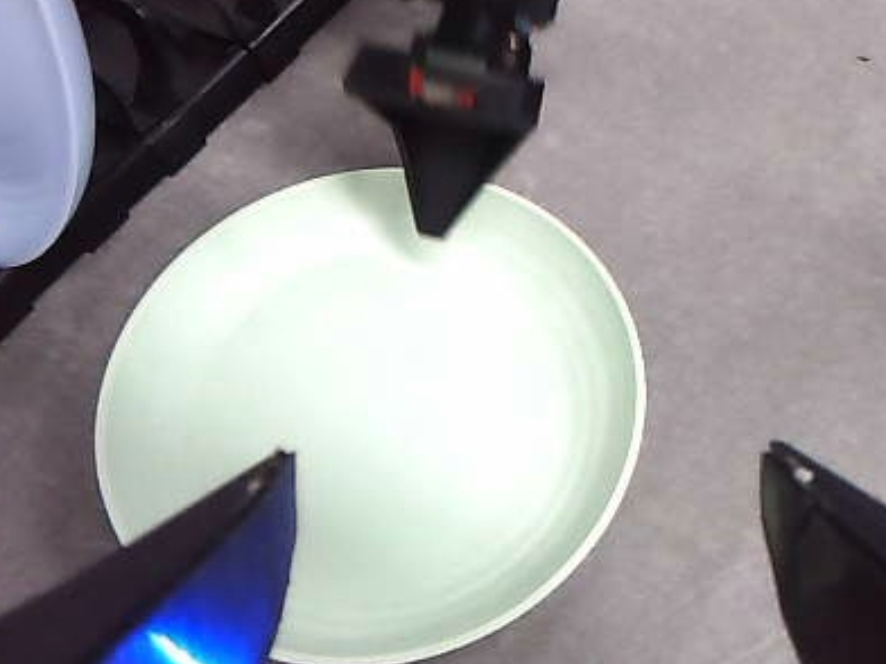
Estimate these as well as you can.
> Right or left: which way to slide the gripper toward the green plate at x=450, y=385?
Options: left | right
left
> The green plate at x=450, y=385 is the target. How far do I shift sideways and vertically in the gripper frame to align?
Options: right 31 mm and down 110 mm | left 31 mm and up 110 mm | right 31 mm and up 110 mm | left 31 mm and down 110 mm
left 31 mm and down 110 mm
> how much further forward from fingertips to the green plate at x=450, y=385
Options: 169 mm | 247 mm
247 mm
